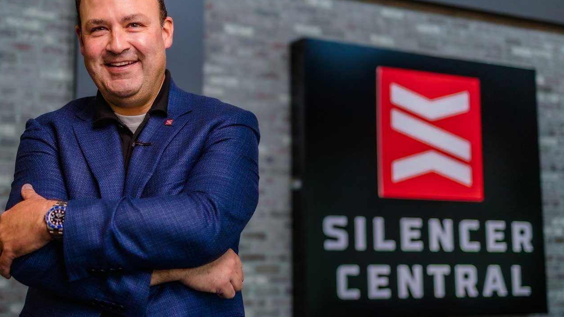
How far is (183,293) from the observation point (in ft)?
4.75

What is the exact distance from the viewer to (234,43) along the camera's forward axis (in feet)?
14.8

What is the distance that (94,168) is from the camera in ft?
4.96

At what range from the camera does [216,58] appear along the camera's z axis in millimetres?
4436

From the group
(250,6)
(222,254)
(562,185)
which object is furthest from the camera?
(562,185)

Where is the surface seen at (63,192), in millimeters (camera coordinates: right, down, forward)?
(-457, 71, 1538)

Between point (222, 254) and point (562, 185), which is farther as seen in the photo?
point (562, 185)

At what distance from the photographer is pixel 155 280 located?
1416mm

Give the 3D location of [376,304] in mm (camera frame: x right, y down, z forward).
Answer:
(573, 893, 4592)

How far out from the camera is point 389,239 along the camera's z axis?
472 centimetres

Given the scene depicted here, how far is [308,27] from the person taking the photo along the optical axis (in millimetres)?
4774

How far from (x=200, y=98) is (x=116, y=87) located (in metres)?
0.21

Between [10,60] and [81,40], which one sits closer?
[81,40]

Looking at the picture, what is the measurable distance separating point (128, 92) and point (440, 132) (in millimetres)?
3688

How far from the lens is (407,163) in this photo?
484 cm

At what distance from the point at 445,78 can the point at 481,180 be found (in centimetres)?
74

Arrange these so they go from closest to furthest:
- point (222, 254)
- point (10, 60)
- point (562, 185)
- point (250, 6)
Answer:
point (222, 254)
point (10, 60)
point (250, 6)
point (562, 185)

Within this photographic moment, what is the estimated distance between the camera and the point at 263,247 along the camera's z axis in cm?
442

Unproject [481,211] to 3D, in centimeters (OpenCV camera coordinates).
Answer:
(134, 36, 510)

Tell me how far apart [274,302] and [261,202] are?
595 millimetres

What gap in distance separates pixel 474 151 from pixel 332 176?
1151mm

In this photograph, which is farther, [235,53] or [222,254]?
[235,53]

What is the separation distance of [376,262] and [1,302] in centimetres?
221
